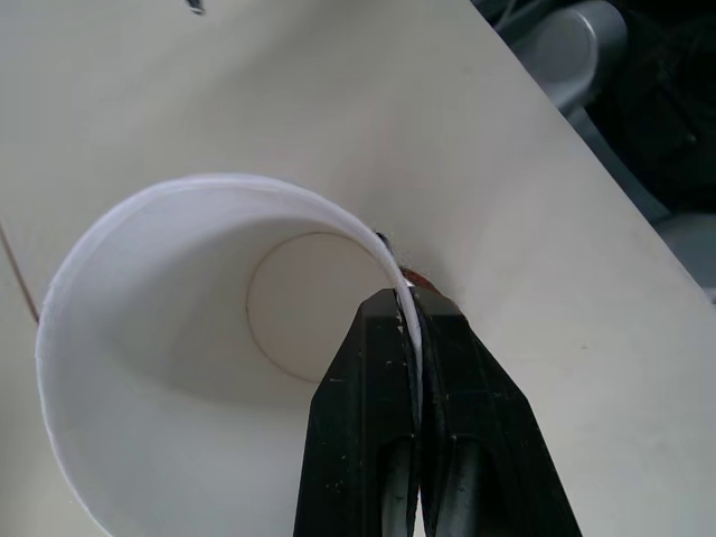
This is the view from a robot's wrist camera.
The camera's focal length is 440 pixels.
estimated 3D distance, the surface at 398,358 to the surface at 412,369 = 0.3 cm.
more distant: the surface at 398,358 or the surface at 665,444 = The surface at 665,444.
the surface at 19,224 depth value = 31.6 cm.
point-to-point distance the surface at 19,224–the surface at 636,92 = 51.5 cm.
the surface at 665,444 distance from the surface at 417,385 = 26.9 cm.
farther from lens, the surface at 370,299 or the surface at 636,92 = The surface at 636,92.
